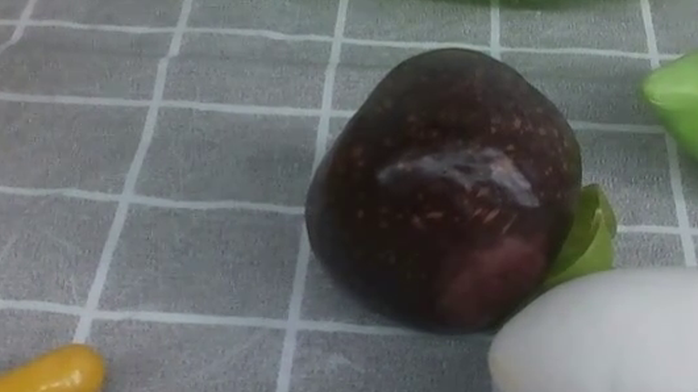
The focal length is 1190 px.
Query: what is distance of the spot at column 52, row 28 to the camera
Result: 36.4 cm
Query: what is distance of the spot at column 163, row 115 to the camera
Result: 33.4 cm
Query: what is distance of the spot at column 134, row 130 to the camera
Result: 32.9 cm
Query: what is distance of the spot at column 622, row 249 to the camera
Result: 29.6 cm
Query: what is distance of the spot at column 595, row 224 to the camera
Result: 25.1 cm
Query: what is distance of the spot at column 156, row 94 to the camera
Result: 34.1 cm
